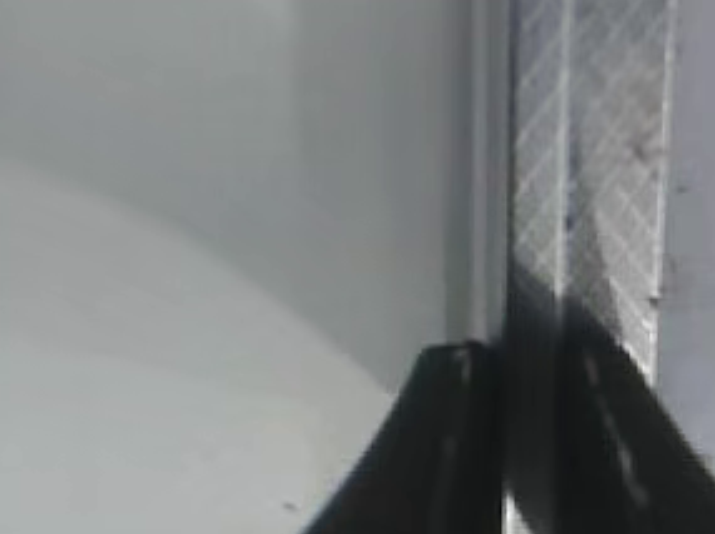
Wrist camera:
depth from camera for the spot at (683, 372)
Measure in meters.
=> 0.123 m
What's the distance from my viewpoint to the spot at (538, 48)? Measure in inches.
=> 4.1 in
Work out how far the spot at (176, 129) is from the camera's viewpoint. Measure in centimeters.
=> 11.5 cm
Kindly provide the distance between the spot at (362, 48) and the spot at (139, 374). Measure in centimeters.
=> 3.9 cm
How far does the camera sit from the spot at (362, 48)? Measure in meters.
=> 0.113 m
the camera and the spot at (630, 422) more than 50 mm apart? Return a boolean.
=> true
